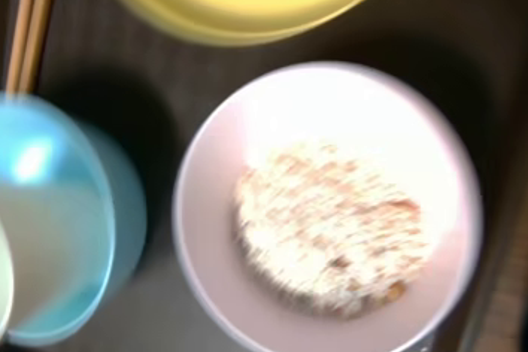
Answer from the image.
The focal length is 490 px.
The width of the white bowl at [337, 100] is 0.134 m.
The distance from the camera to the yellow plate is 0.233 m.
